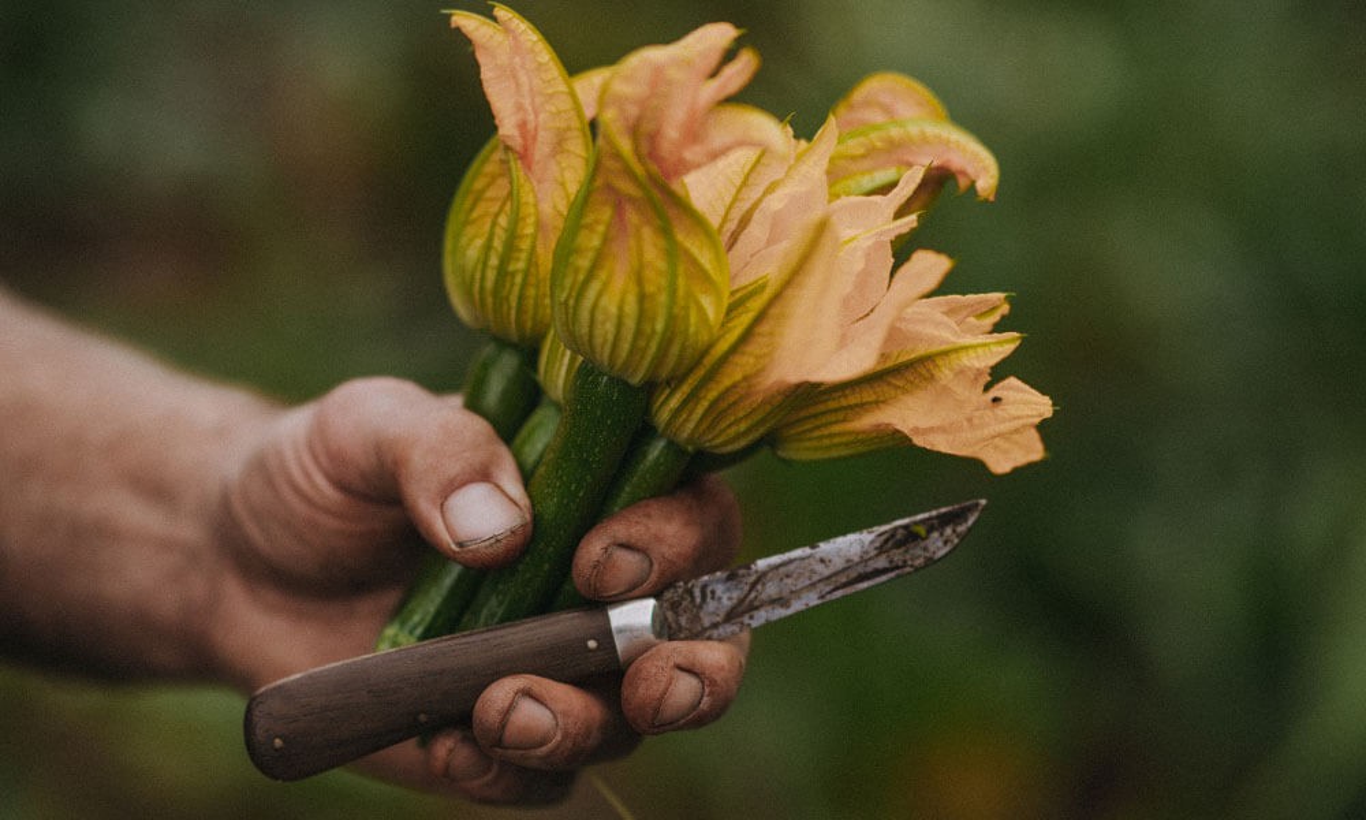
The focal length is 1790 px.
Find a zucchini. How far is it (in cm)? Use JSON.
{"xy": [564, 496], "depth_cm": 38.9}
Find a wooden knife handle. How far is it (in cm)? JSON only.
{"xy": [411, 689], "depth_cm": 39.6}
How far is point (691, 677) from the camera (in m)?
0.403
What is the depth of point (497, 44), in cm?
36.5
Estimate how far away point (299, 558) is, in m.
0.483
